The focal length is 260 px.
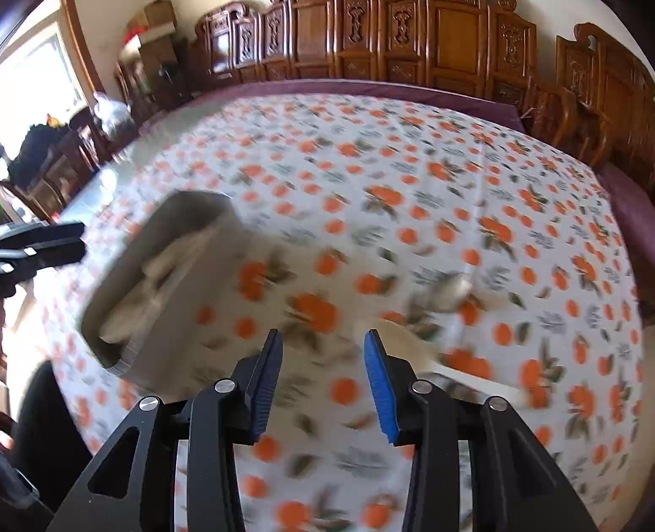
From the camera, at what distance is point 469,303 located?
20.3cm

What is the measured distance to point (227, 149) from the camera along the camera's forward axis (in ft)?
1.422

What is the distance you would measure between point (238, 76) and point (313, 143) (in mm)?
1429

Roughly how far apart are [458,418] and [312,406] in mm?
134

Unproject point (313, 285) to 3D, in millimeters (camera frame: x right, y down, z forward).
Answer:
(-12, 18, 234)

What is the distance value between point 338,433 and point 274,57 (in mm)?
1618

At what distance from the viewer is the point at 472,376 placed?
0.541 ft

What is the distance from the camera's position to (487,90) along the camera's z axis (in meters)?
0.748

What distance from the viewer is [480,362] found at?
0.172 meters

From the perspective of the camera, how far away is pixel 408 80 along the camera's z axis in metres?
0.907

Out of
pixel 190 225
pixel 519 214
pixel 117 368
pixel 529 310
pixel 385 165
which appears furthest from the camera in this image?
pixel 385 165

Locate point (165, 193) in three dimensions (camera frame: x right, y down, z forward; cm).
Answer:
(-28.4, -12.9, 38.1)

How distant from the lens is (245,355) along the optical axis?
7.94 inches

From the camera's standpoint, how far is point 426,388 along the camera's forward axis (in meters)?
0.072

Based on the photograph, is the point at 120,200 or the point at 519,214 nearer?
the point at 519,214

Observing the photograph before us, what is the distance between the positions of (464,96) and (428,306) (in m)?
1.043

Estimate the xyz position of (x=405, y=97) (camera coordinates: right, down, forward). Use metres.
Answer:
(0.288, -0.624, 0.786)

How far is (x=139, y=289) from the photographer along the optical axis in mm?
236

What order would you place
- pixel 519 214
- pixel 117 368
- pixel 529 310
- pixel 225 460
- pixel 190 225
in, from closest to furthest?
pixel 225 460 < pixel 117 368 < pixel 529 310 < pixel 519 214 < pixel 190 225

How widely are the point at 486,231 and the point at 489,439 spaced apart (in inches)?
9.92

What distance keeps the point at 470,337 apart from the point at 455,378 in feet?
0.126

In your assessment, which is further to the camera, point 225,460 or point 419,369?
point 419,369

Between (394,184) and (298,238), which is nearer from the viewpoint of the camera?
(298,238)
